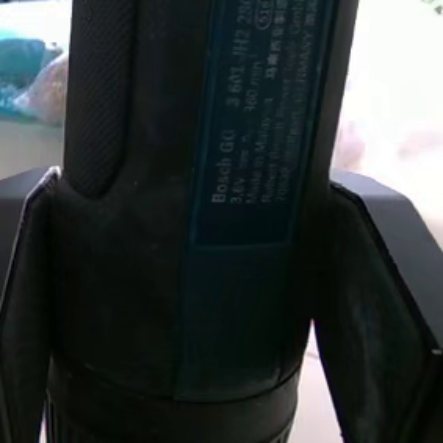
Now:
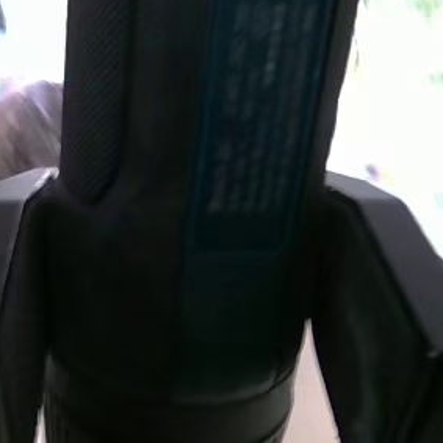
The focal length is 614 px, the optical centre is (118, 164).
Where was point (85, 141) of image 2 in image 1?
on the gripper
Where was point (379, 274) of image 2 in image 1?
on the gripper
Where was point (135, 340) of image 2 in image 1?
on the gripper
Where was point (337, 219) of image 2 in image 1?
on the gripper
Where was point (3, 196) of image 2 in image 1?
on the gripper
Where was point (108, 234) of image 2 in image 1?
on the gripper
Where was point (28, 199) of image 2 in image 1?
on the gripper
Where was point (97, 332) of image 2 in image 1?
on the gripper
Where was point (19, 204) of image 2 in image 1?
on the gripper
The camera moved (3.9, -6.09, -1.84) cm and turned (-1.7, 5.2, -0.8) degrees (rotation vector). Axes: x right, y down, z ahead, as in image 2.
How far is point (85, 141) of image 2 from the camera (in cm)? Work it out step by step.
Same point in image 1: it moves with the camera, so can't triangulate
Depth ≈ 7.3 cm
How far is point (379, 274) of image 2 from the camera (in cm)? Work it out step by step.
Same point in image 1: it moves with the camera, so can't triangulate
Depth ≈ 6.5 cm
